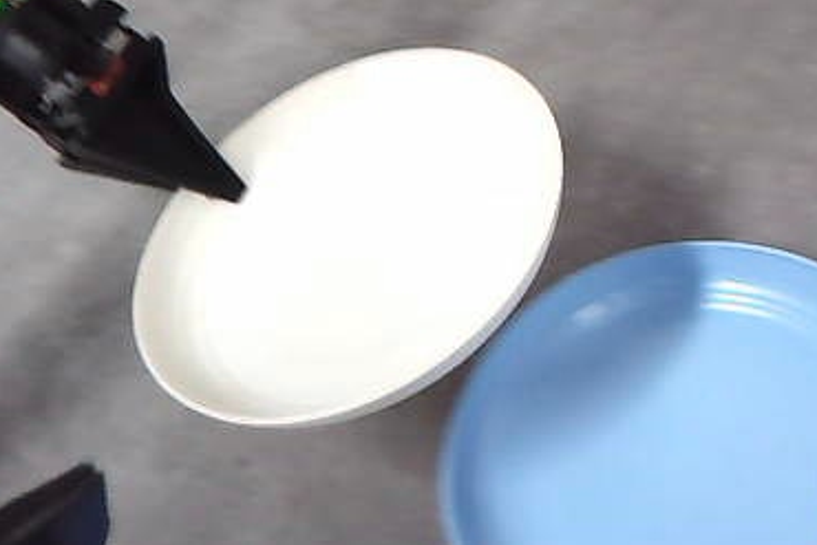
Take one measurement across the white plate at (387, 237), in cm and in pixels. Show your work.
Physical span ~ 19.6 cm
Opposite edges: (189, 405), (518, 76)
Span in pixels = sqrt((518 - 189)**2 + (405 - 76)**2) = 465 px
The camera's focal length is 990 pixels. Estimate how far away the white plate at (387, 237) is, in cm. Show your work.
Distance from the camera = focal length * physical span / span in pixels = 990 * 19.6 / 465 = 41.7 cm
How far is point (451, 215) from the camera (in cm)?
43.7
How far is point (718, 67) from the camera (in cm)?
55.2
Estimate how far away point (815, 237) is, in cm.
46.5
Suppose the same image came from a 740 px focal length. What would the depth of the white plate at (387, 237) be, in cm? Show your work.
Distance from the camera = focal length * physical span / span in pixels = 740 * 19.6 / 465 = 31.2 cm
